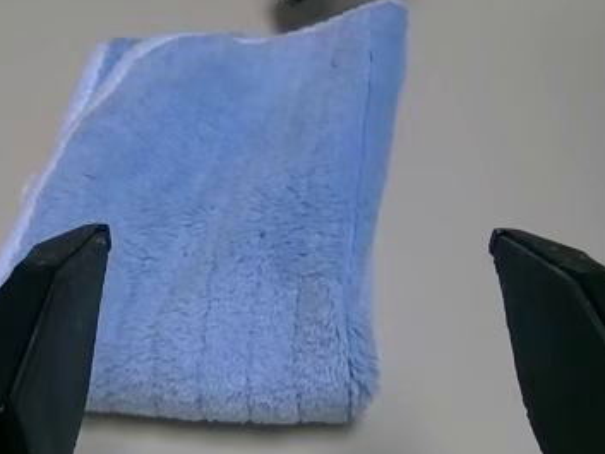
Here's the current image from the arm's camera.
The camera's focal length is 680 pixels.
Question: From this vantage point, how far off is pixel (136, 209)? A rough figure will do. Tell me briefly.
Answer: About 256 mm.

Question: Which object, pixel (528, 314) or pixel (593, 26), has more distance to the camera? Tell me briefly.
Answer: Pixel (593, 26) is farther.

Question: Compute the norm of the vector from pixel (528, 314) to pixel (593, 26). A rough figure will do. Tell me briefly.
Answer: It's about 288 mm.

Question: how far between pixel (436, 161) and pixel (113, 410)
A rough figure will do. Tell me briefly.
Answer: About 159 mm apart.

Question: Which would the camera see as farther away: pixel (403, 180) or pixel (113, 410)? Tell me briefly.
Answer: Pixel (403, 180) is the more distant one.

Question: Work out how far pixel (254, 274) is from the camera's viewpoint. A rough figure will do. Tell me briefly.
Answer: Approximately 228 mm.

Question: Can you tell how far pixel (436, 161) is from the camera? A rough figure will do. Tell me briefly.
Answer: I'd say 282 mm.

